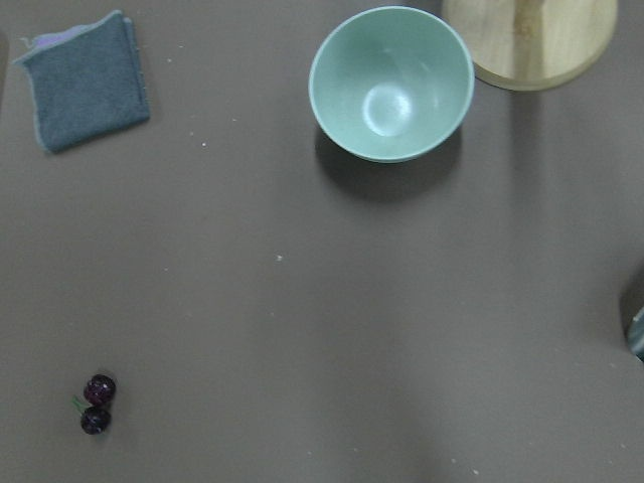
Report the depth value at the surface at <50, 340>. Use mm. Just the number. 471
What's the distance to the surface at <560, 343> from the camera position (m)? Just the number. 0.39
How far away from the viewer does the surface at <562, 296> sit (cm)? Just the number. 40
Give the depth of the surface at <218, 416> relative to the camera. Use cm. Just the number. 43
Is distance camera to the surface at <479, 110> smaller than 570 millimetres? yes
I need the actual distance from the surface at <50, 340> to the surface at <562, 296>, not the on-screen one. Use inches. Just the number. 19
